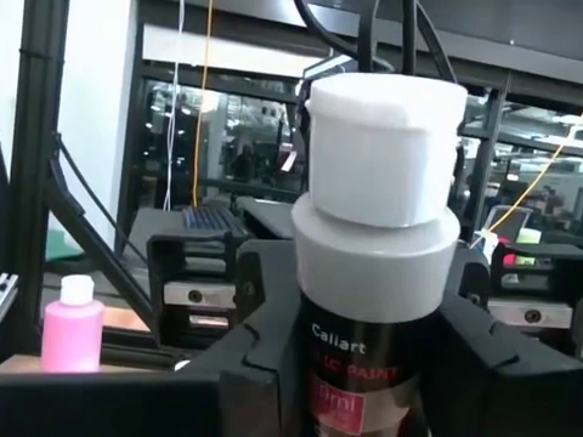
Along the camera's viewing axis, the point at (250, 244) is 15.8cm out.
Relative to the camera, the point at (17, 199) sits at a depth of 52.2cm.
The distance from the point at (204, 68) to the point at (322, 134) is 353.7cm.
